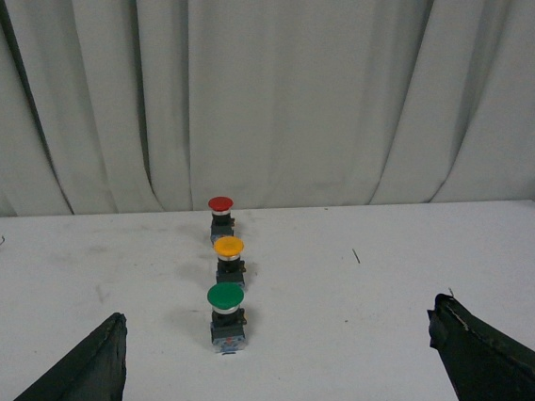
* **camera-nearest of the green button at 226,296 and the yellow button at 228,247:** The green button
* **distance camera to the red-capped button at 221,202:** 573 millimeters
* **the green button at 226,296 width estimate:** 37 millimeters
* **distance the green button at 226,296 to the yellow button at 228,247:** 92 millimeters
